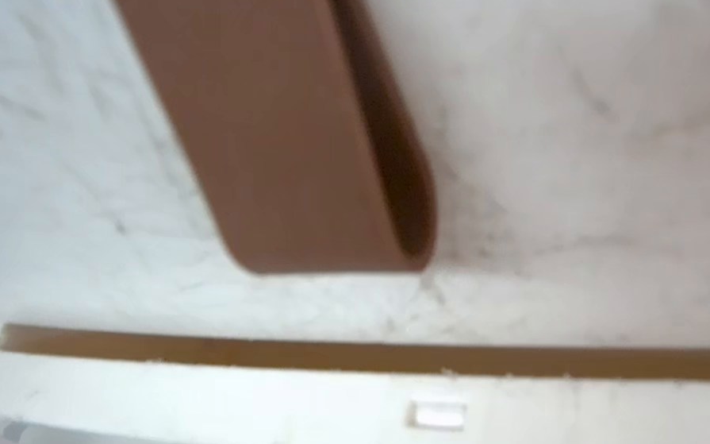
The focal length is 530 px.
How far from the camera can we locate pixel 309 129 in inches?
1.84

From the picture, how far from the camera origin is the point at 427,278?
0.06 metres

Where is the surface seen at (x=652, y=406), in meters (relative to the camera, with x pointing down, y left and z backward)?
(0.019, -0.034, -0.054)

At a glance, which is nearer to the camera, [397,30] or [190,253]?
[397,30]

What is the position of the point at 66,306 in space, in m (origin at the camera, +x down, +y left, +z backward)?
(0.014, 0.047, -0.101)

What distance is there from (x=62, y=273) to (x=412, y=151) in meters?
0.07

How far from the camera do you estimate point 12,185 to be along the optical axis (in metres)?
0.08

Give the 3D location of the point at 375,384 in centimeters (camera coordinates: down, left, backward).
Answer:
(2.0, -0.3, -7.0)

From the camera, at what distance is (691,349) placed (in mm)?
53

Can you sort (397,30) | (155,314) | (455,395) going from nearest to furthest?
(397,30) → (455,395) → (155,314)

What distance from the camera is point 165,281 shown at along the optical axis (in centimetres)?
8.3

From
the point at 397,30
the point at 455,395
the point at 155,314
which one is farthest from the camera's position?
the point at 155,314

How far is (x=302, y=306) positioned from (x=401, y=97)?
0.04 metres

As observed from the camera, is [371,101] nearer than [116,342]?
Yes

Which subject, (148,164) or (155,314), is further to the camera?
(155,314)

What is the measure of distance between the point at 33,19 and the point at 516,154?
0.05 m

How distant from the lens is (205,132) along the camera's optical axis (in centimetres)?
5.1

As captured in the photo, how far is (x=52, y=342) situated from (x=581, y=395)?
9.3cm

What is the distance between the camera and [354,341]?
0.248 ft

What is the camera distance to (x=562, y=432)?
0.06 metres

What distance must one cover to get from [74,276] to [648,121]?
0.09m

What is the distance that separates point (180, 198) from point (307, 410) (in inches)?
1.17

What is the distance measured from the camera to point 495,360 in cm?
6.5
